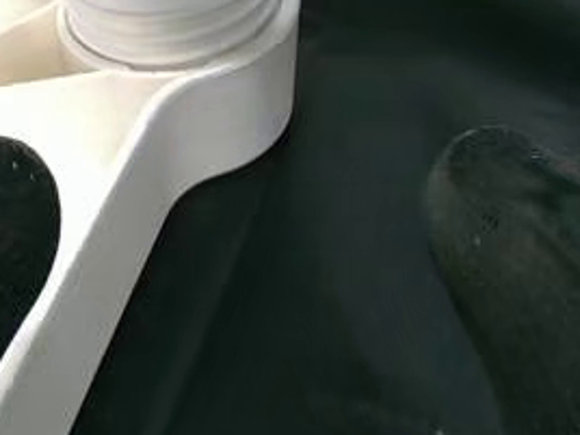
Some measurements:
Q: Estimate how far from the lens pixel (208,360) is. (in mm)
A: 194 mm
Q: Which one's nearer, pixel (488,78) or pixel (269,70)?
A: pixel (269,70)
Q: Please compare pixel (565,20) and pixel (535,206) and say which is nearer to the camera.
A: pixel (535,206)
Q: i need the depth for pixel (410,418)
(in mm)
A: 184 mm
Q: Quick one: depth of pixel (159,345)? (in mm)
A: 196 mm
